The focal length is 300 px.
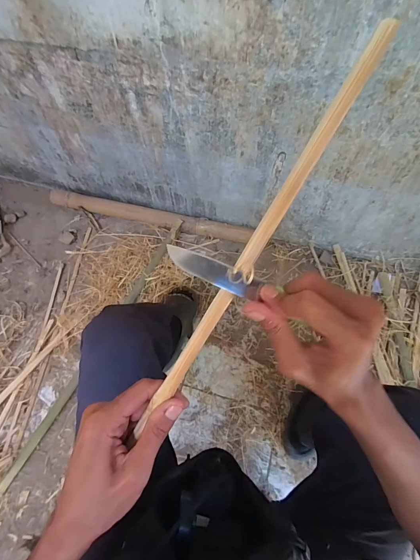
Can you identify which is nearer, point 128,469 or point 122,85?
point 128,469

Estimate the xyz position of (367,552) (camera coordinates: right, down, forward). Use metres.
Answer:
(0.201, 0.348, 0.384)

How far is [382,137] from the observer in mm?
700

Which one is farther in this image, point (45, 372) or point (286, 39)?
point (45, 372)

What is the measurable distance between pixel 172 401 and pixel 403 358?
0.927 metres

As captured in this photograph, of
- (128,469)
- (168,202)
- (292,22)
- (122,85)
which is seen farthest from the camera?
(168,202)

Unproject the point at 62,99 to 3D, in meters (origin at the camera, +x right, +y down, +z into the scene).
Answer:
(-0.432, -0.533, 0.893)

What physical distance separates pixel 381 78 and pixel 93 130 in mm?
820

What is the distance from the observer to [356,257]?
1124 millimetres

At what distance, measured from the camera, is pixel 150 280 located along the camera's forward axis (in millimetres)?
1049

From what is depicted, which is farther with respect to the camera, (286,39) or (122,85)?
(122,85)

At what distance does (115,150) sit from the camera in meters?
1.026

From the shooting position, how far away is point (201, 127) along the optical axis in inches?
32.80

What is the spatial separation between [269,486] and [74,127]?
4.060 ft

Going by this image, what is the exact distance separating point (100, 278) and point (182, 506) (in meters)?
0.838

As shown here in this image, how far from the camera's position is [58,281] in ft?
3.742

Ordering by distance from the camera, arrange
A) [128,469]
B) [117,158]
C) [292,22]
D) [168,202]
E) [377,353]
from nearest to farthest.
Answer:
[128,469] → [292,22] → [377,353] → [117,158] → [168,202]

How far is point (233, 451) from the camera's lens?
86.2 centimetres

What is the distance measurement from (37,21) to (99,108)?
220mm

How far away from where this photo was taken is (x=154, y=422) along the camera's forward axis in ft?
0.858

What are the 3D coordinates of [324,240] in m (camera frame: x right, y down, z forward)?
(0.429, -0.147, 1.107)

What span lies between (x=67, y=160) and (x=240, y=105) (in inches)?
29.10

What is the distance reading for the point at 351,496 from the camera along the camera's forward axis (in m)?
0.403
